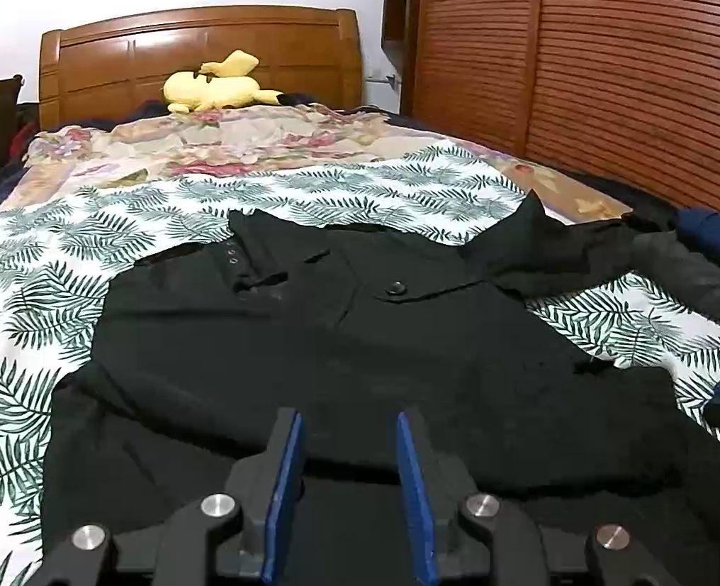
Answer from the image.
Question: nearer the camera? the surface at x=227, y=46 or the surface at x=260, y=526
(A) the surface at x=227, y=46 (B) the surface at x=260, y=526
Answer: (B) the surface at x=260, y=526

Question: Distance of the surface at x=580, y=115 from the lens?
(A) 968mm (B) 2647mm (C) 1601mm
Answer: (A) 968mm

Question: does the camera sit more than 4000mm from the surface at x=297, y=36
(A) No (B) Yes
Answer: (A) No

Question: What is the depth value of the surface at x=415, y=219?
(A) 348mm (B) 705mm (C) 1428mm (D) 2891mm
Answer: (B) 705mm

Question: If I'm looking through this camera, how far away is the surface at x=121, y=235?
(A) 611mm (B) 1629mm (C) 2660mm (D) 997mm
Answer: (A) 611mm

Question: Estimate the distance between the camera and the surface at x=137, y=6.
(A) 351mm (B) 558mm (C) 1409mm (D) 886mm
Answer: (C) 1409mm

Question: Can you measure the surface at x=260, y=526 to the surface at x=297, y=36?
(A) 2049mm (B) 4450mm
Answer: (A) 2049mm

Question: Please determine how far apart the surface at x=227, y=46 and the surface at x=137, y=6 are.
(A) 133mm (B) 479mm (C) 910mm (D) 252mm
Answer: (B) 479mm

